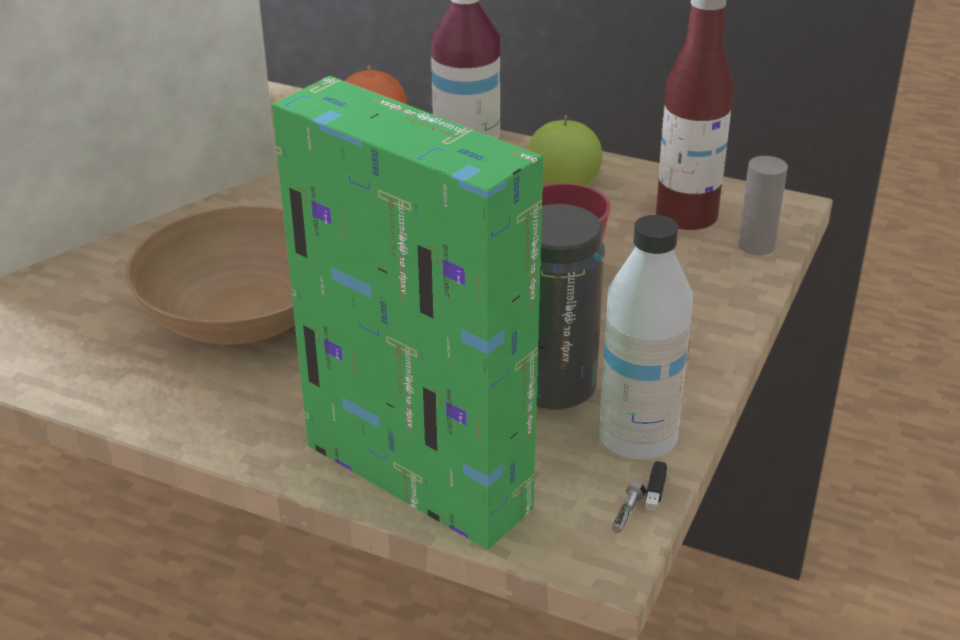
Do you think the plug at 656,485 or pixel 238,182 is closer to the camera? the plug at 656,485
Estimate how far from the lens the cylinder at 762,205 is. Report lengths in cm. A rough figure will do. 119 centimeters
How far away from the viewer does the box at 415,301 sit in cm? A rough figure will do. 84 centimeters
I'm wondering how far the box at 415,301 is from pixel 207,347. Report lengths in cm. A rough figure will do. 33 centimeters
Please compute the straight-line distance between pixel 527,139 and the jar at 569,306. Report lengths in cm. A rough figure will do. 46 centimeters
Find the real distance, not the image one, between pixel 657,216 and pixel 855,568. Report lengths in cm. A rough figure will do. 127 centimeters
